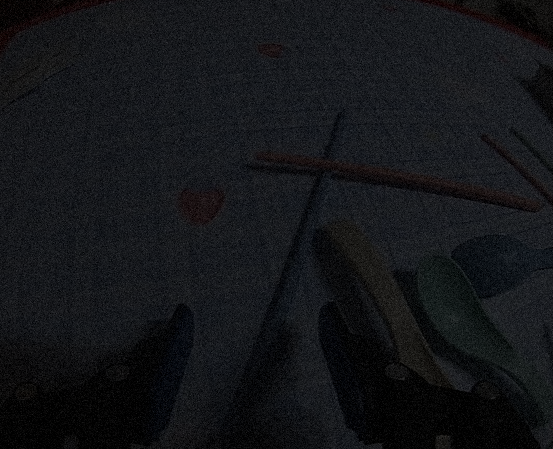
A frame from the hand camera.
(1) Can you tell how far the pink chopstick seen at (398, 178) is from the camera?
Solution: It's about 18.7 cm away.
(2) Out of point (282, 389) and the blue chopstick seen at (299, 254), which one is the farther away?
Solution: The blue chopstick seen at (299, 254) lies farther out.
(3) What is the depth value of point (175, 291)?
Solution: That's 14.4 cm.
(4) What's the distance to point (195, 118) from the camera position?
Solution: It's 19.7 cm away.
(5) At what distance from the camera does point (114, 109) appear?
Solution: That's 19.7 cm.
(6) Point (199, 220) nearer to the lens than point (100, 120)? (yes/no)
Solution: yes
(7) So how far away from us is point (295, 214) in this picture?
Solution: Looks like 17.0 cm.
